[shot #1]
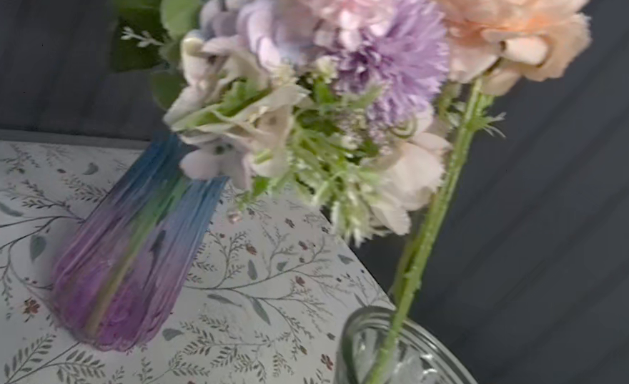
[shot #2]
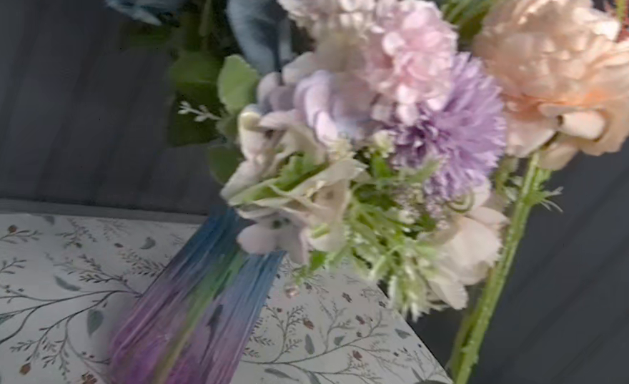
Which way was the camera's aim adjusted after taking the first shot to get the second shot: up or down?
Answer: Up.
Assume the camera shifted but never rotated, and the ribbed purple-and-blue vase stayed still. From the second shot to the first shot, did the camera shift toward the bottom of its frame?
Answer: Yes.
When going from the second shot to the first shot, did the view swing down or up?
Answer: Down.
